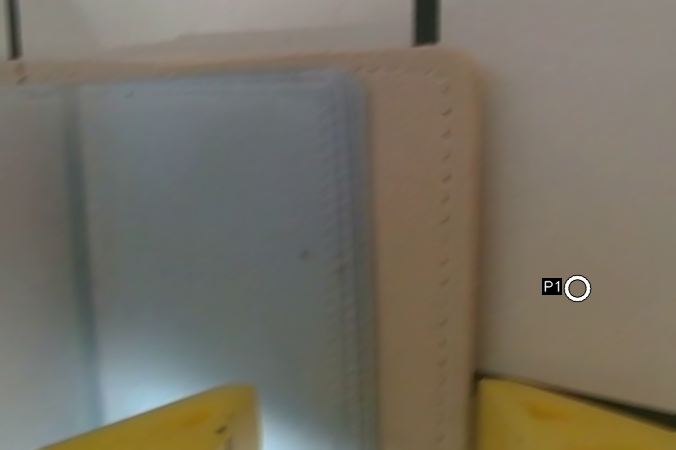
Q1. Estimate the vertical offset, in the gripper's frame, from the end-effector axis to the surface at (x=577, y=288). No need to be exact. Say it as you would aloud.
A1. Twenty-two millimetres up

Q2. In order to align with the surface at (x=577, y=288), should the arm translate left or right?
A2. Right

